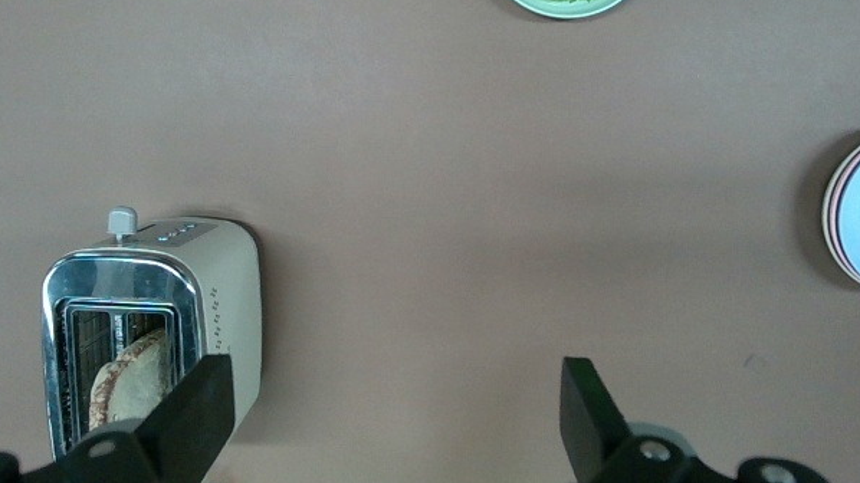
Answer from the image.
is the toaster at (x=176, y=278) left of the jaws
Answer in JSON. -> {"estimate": true}
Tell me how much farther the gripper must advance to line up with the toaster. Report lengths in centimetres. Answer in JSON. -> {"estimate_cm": 34.2}
